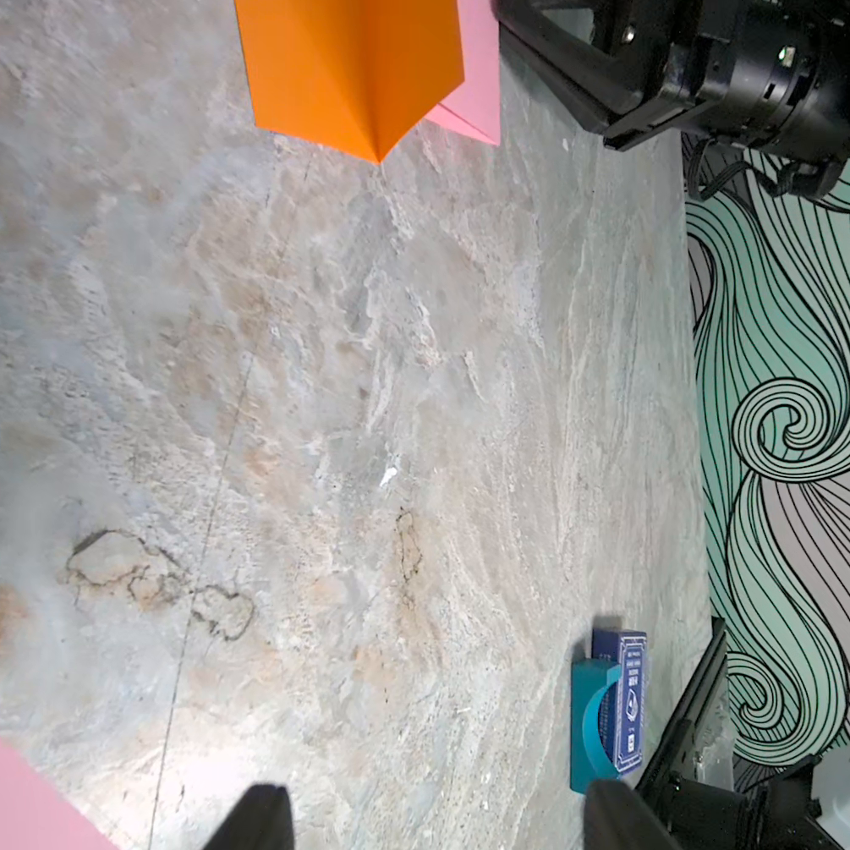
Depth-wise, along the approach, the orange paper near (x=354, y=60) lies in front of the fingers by 20.4 centimetres.
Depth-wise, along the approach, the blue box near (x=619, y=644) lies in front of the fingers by 23.9 centimetres.
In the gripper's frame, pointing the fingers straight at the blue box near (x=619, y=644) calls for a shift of 12.5 centimetres to the right and 17.8 centimetres down.
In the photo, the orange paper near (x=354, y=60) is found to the left of the gripper.
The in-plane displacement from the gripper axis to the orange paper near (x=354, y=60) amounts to 3.2 centimetres to the left and 12.7 centimetres up.
